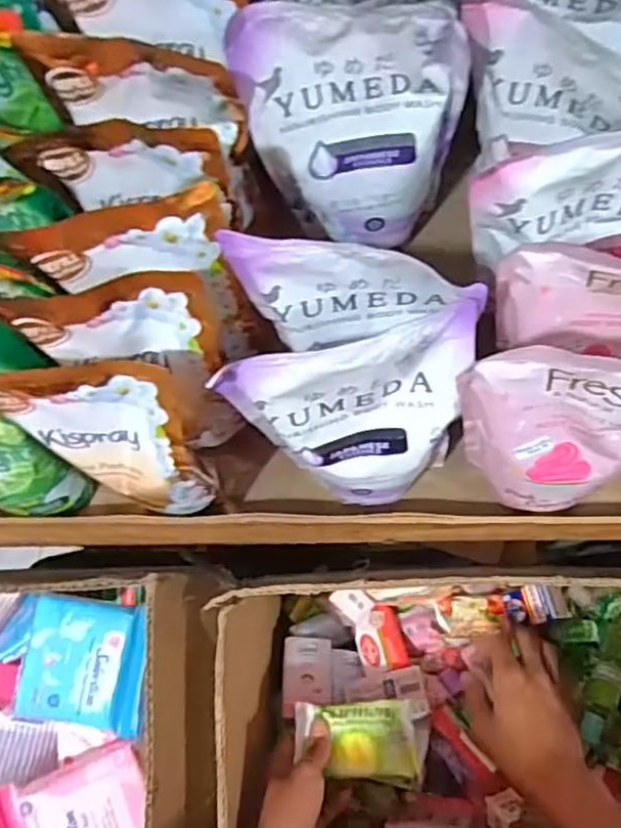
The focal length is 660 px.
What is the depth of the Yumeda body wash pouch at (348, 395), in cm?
39.1
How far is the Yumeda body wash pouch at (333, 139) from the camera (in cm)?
42.2
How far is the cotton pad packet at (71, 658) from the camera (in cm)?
50.7
